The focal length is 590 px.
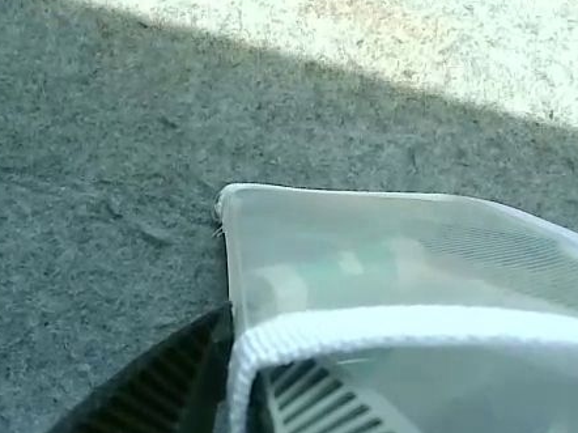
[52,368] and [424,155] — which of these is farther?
[424,155]

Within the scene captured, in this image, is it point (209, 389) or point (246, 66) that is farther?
point (246, 66)

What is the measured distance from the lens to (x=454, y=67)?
0.324 meters

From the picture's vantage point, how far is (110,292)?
0.288 metres

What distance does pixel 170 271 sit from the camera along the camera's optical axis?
0.961 ft

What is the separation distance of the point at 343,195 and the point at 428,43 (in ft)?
0.328

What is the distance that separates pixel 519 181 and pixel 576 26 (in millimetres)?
92

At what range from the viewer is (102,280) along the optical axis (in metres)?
0.289

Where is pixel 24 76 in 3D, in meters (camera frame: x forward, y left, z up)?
(0.301, 0.137, 0.072)

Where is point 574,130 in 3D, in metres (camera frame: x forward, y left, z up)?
(0.325, -0.150, 0.045)

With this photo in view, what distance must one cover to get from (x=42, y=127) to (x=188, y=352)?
220 millimetres

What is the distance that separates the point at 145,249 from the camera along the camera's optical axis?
29.3 cm

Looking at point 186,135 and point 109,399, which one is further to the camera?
point 186,135

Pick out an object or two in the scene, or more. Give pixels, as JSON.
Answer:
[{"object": "pouch", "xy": [450, 279]}]

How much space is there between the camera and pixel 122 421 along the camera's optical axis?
0.096m

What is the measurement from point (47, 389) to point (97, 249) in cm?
7.2

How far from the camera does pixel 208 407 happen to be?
0.375 ft

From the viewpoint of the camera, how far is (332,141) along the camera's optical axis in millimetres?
311
